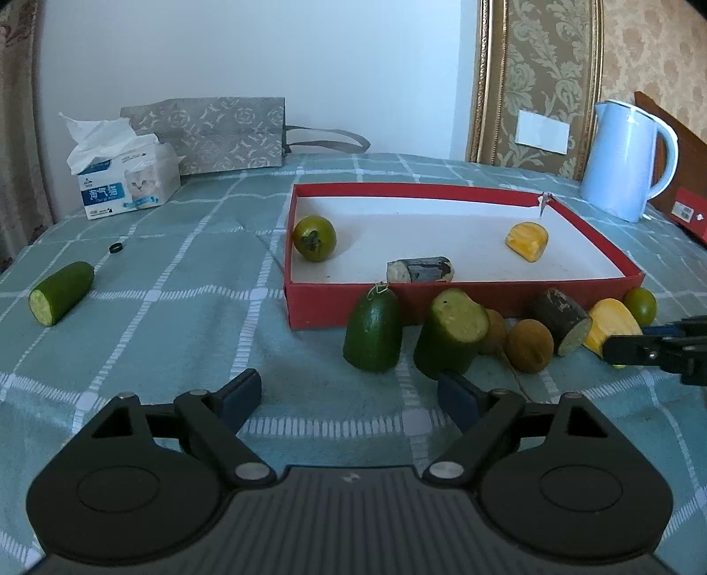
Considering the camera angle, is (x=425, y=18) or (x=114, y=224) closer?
(x=114, y=224)

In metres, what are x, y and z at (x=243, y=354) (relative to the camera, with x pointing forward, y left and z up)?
(0.182, 0.062, -0.034)

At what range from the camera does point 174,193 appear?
419mm

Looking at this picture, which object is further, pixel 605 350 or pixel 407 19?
pixel 407 19

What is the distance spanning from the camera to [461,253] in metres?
0.29

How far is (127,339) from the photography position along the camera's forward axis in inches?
7.24

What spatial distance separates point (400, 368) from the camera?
0.18 meters

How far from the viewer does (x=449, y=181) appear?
1.600 feet

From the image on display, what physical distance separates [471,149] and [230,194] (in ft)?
1.88

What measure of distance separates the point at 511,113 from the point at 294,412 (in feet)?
2.70

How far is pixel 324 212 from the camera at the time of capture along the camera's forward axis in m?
0.34

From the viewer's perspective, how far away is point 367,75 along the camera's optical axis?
67.3 cm

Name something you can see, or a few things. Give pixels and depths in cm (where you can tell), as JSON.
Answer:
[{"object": "light blue kettle", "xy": [627, 158]}, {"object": "tissue box", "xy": [128, 185], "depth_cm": 34.5}, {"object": "green round fruit", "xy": [314, 239], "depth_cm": 24.7}, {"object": "red tray", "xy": [508, 296], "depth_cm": 19.9}, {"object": "grey paper bag", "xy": [212, 130], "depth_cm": 45.1}]

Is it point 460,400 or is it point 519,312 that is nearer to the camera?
point 460,400

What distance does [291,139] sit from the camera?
63.6cm

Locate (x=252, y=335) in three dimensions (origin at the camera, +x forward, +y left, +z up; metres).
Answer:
(0.196, 0.060, -0.025)

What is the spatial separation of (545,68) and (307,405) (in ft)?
2.98

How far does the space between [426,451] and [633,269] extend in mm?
278
